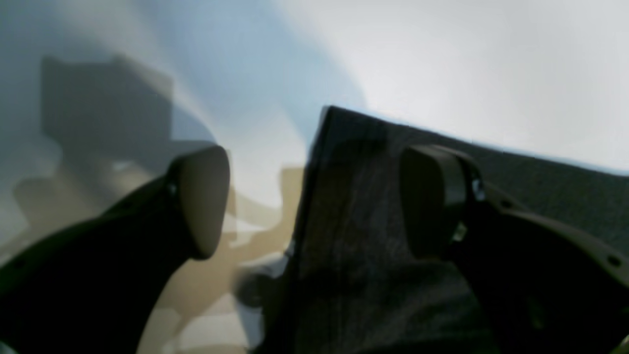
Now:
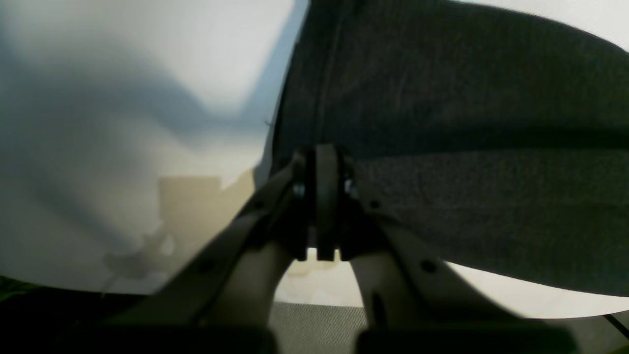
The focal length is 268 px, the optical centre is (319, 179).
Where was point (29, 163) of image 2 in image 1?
out of view
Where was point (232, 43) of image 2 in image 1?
[245, 218]
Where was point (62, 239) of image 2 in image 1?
out of view
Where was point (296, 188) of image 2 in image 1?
on the gripper
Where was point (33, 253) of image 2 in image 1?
out of view
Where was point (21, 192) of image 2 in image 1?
out of view
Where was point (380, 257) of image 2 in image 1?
on the gripper
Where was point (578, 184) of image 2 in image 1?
out of view
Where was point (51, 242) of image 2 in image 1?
out of view
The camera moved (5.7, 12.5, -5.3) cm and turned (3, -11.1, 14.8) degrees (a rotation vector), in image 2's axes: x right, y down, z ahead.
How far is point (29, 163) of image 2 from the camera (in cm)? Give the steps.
Match in image 1: out of view, so can't triangulate
Estimated depth ≈ 20.4 cm
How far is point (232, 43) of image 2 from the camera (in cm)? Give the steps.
Match in image 1: (245, 218)
Lens distortion: small
Without the rotation = (245, 218) rotated by (-3, 11.1, -14.8) degrees = (311, 242)
Parallax in y = 242 − 43 = 199 px
Pixels from centre = 242 − 179 = 63 px
Depth = (focal length × move down − pixels from centre × move ahead) / parallax = (268 × 12.5 − 63 × (-5.3)) / 199 = (3350 − (-333.9)) / 199 = 3683.9 / 199 = 18.5 cm
